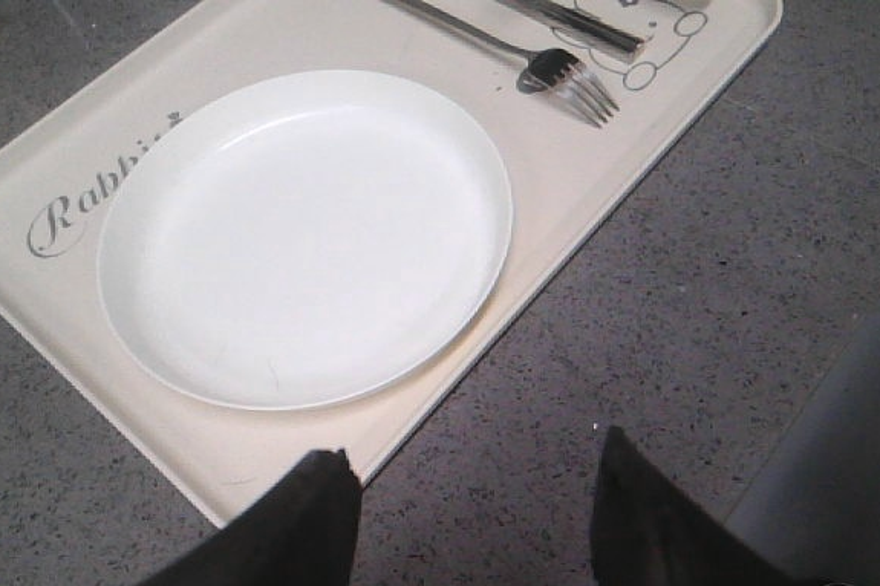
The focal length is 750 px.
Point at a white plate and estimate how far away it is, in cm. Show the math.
Location: (306, 240)
Opposite edges: (107, 311), (504, 170)
Span in the image = √((504 - 107)² + (311 - 170)²) = 421 px
Physical span ≈ 18.2 cm
Depth = focal length × physical span / span in the image = 750 × 18.2 / 421 = 32.4 cm
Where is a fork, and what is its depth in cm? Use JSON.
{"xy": [554, 69], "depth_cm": 38.2}
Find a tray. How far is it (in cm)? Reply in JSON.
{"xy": [51, 182], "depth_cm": 38.3}
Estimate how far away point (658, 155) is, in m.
0.352
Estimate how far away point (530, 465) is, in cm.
29.1
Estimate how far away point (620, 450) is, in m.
0.115
